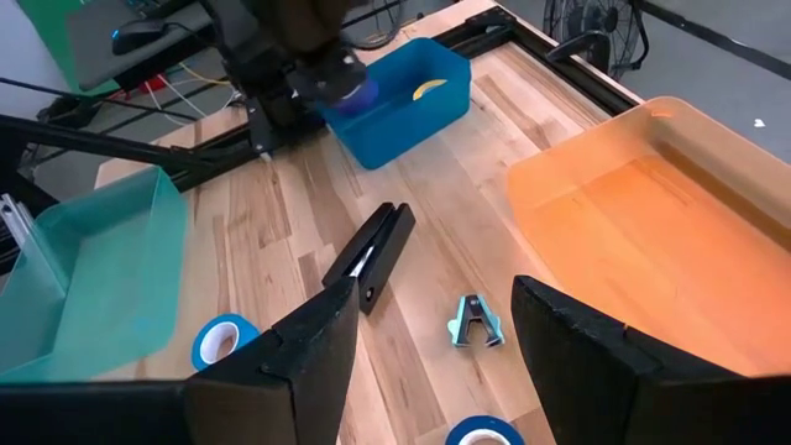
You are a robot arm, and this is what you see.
Locate the roll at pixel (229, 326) relative to the gripper fingertips. Express the answer as x, y, z in inches on the camera axes x forward, y right, z up.
=> (11.6, -7.3, -3.4)
